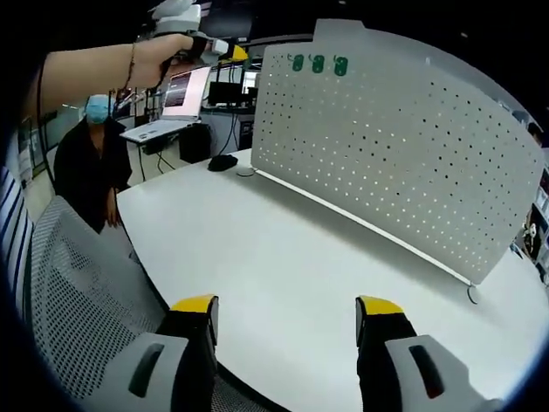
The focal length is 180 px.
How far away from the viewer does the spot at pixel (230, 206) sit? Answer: 14.9 inches
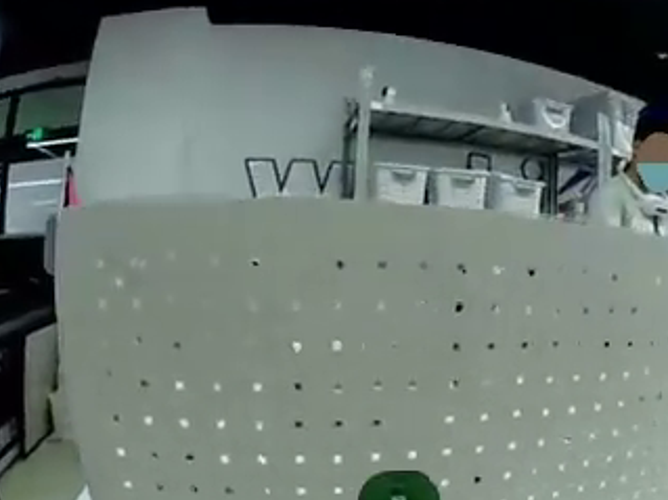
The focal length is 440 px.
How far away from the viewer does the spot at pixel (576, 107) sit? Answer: 100.0 inches
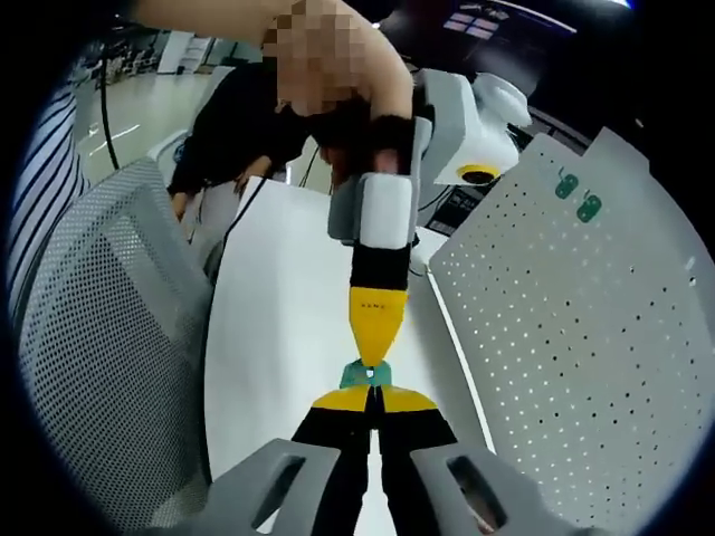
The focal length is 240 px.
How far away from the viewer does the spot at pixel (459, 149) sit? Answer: 4.1 inches
